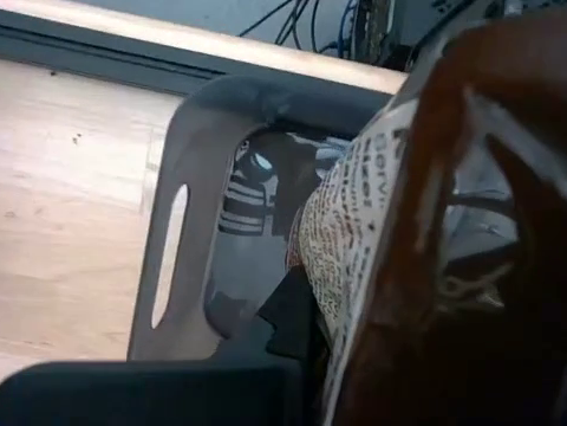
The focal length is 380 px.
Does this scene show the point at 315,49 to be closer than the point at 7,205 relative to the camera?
No

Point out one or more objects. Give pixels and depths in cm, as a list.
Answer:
- brown-orange packet (487, 213): 4.9 cm

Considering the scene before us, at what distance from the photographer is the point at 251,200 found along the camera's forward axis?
0.204 m

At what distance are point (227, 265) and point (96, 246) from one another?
0.072 meters

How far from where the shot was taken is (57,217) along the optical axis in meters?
0.209

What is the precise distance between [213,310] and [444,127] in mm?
186

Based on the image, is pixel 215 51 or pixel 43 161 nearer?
pixel 215 51

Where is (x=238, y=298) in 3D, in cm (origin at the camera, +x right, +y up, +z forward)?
(-2.5, -4.8, 21.3)

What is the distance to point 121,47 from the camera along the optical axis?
0.585ft

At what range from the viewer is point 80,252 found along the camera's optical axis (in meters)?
0.212

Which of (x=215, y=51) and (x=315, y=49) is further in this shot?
(x=315, y=49)

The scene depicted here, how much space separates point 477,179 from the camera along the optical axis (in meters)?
0.049

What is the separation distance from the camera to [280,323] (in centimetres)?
7.0

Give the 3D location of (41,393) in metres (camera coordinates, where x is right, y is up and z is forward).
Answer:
(-0.023, -0.017, 0.037)

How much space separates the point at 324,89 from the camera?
162 mm

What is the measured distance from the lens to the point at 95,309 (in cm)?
21.7

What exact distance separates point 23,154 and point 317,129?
154 millimetres

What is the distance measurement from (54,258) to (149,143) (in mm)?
83
